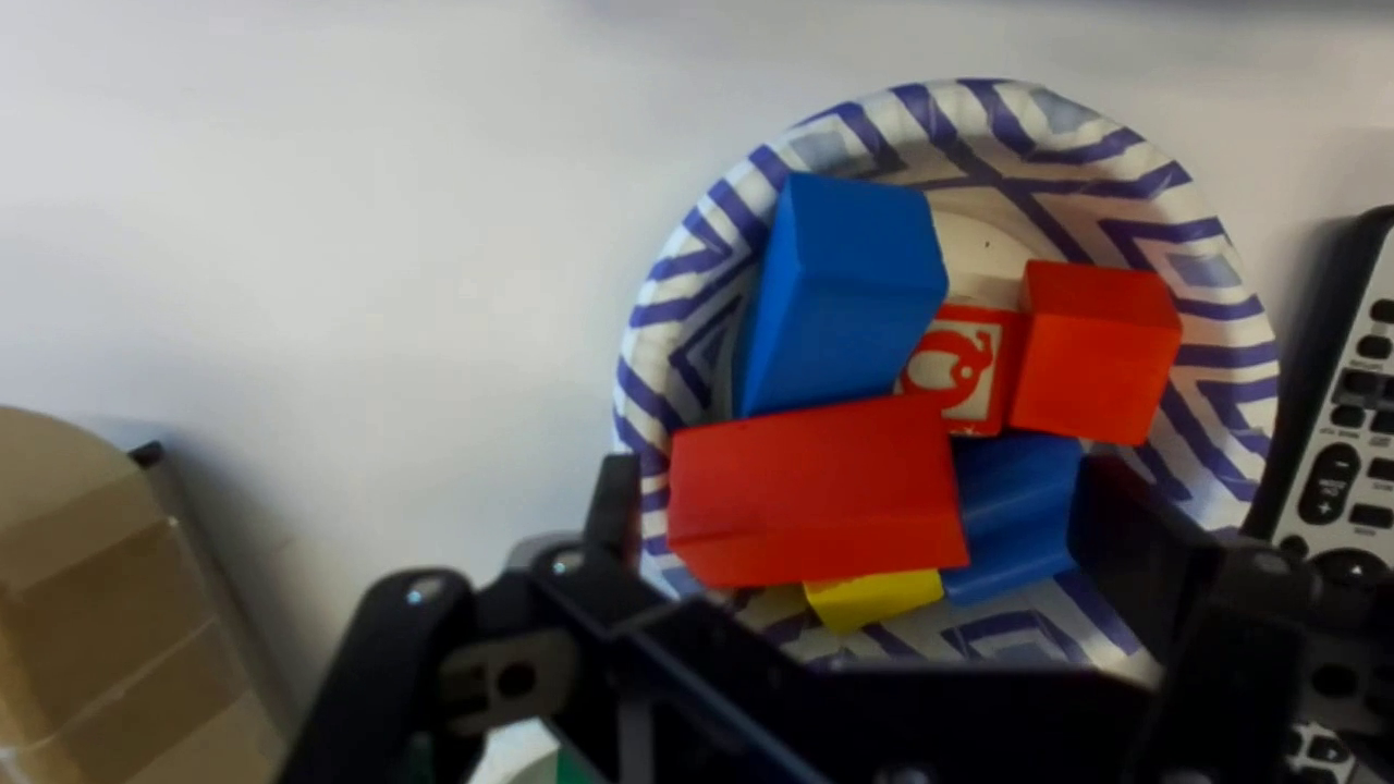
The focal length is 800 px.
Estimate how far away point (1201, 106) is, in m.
0.198
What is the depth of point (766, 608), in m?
0.200
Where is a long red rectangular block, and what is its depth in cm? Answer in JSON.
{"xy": [810, 491], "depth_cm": 16.7}
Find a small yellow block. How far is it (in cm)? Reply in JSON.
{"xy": [876, 597], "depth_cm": 19.0}
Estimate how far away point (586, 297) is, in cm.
20.7
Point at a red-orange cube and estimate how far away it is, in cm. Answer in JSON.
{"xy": [1096, 354], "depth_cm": 17.6}
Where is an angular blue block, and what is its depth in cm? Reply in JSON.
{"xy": [851, 289], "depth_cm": 15.8}
